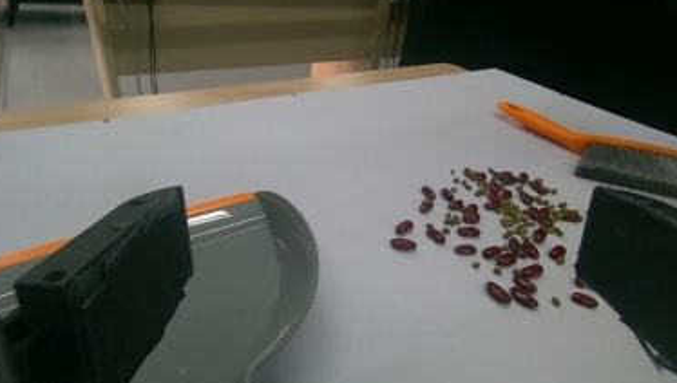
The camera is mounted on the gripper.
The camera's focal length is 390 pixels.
- For this image, is the camera closer to the spot at pixel (x=665, y=242) or not, when compared with the spot at pixel (x=391, y=226)?
= Yep.
- How far does the spot at pixel (x=598, y=317) lie from the point of view of this shot? Answer in cm. Just the number.
= 23
- am i right that the spot at pixel (x=333, y=242) is further from camera than the spot at pixel (x=357, y=362)
= Yep.
- Distance between the spot at pixel (x=333, y=242) and the spot at pixel (x=391, y=226) please
Answer in cm. Just the number.
= 5
